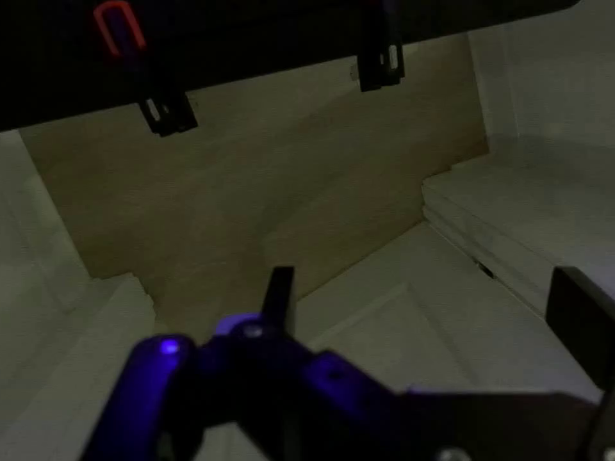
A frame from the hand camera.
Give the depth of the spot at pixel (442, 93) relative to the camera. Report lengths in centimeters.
Relative to the camera, the spot at pixel (442, 93) sits at a depth of 120.0 centimeters.
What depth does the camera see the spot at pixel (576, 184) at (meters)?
From the lens, the spot at pixel (576, 184) is about 0.931 meters away.
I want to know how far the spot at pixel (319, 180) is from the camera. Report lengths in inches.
Looking through the camera, the spot at pixel (319, 180) is about 47.7 inches away.
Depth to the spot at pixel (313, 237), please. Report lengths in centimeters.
In this image, the depth of the spot at pixel (313, 237) is roughly 125.4 centimeters.
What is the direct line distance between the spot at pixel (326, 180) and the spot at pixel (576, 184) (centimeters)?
The Euclidean distance from the spot at pixel (326, 180) to the spot at pixel (576, 184) measures 57.5 centimeters.
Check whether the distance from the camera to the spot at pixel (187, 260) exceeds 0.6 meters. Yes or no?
yes
